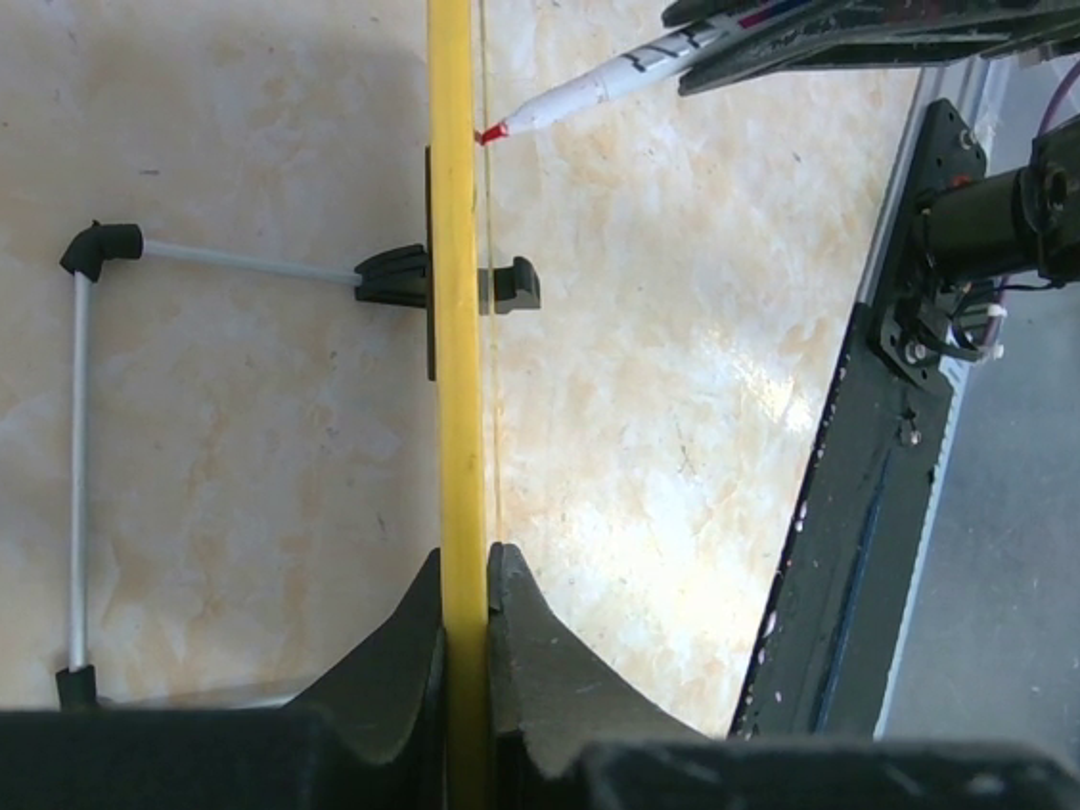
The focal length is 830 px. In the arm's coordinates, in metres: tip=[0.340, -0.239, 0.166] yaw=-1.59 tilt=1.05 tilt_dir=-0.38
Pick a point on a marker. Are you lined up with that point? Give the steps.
Marker: at (665, 56)
Going straight down, the gripper lands at: (230, 546)
Error right in the picture ≈ 0.069 m
Error up in the picture ≈ 0.127 m
Picture right, in the arm's axes = (cos(yaw), sin(yaw)) = (cos(-1.59), sin(-1.59)) = (-0.019, -1.000)
Picture up, in the arm's axes = (-sin(yaw), cos(yaw)) = (1.000, -0.019)
Move = error right * picture right + error up * picture up = 0.069 * (-0.019, -1.000) + 0.127 * (1.000, -0.019) = (0.126, -0.071) m
Target = tip + move = (0.340, -0.239) + (0.126, -0.071) = (0.466, -0.310) m
Distance to move = sqrt(0.126^2 + (-0.071)^2) = 0.145 m
Lined up (within 0.02 m)? 0.145 >= 0.02, so no
